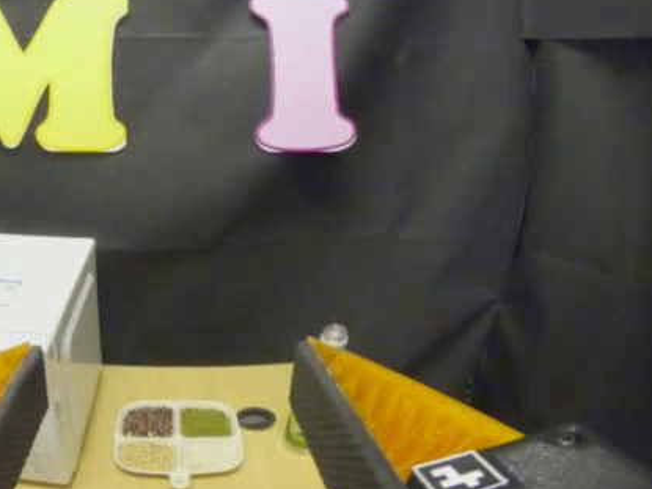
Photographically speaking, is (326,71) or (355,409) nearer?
(355,409)

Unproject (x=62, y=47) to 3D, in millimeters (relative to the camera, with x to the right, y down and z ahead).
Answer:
(-402, -348, 648)

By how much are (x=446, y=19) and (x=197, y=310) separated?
0.74m

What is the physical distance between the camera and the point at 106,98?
69.8 cm

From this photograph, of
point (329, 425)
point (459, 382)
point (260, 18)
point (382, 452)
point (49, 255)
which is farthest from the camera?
point (459, 382)

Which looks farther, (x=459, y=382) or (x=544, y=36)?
(x=459, y=382)

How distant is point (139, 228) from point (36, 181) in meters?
0.19

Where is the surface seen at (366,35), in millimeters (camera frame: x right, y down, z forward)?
(88, -385, 781)

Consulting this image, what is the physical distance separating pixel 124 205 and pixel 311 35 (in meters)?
0.44

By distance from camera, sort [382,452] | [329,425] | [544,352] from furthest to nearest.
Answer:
[544,352]
[329,425]
[382,452]

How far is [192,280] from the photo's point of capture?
83.7 centimetres

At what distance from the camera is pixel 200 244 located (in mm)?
818

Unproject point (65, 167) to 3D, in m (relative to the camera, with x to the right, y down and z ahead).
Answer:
(-0.408, -0.132, 0.705)

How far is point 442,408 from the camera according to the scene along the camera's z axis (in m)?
0.12

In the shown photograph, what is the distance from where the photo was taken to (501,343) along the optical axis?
3.349ft

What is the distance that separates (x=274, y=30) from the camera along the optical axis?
2.429 feet

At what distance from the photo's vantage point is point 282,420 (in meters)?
0.71

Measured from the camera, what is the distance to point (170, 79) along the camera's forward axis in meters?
0.72

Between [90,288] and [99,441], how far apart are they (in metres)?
0.24

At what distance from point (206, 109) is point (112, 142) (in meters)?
0.16

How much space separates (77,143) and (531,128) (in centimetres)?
83.1

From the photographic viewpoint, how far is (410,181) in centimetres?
89.9

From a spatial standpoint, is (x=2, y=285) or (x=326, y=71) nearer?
(x=2, y=285)
